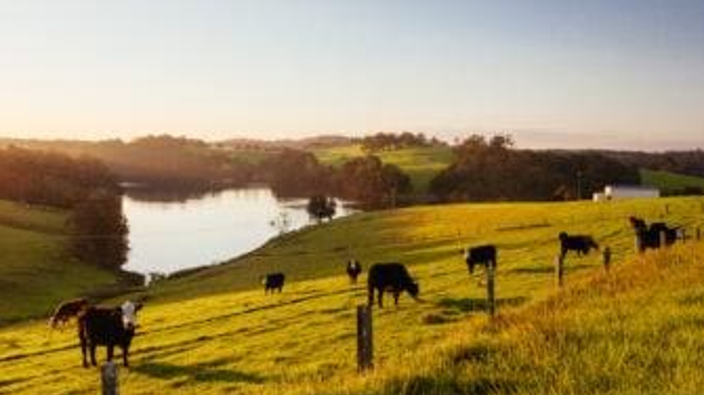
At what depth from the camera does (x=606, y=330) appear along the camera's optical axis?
10.8m

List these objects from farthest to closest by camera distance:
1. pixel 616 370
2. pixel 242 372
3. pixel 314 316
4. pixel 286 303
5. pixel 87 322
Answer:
pixel 286 303, pixel 314 316, pixel 87 322, pixel 242 372, pixel 616 370

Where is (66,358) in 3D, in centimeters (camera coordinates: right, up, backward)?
(-1181, -662, -2486)

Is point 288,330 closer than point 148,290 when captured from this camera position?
Yes

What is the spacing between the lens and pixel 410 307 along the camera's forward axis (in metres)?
25.5

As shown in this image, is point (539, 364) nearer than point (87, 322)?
Yes

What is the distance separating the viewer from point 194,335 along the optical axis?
86.0 ft

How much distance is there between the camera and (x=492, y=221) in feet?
233

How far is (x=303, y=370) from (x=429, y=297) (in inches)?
507

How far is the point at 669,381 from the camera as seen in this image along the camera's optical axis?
798cm

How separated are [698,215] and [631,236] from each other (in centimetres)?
1639

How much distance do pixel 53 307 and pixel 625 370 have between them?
177ft

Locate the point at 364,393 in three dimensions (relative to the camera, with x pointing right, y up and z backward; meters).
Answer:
(0.10, -2.50, -8.29)

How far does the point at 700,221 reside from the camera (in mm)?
48752

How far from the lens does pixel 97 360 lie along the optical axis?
23261 millimetres

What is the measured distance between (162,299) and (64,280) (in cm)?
2188

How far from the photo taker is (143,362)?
20.8m

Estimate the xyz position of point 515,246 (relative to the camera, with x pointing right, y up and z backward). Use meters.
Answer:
(10.98, -3.34, -45.65)

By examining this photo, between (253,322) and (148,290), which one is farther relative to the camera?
(148,290)

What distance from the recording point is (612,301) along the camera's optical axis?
13.8 meters

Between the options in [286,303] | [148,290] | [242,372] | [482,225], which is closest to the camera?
[242,372]

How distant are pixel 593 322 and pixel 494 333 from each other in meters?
1.63

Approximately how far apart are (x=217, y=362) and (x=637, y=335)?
13.1 m
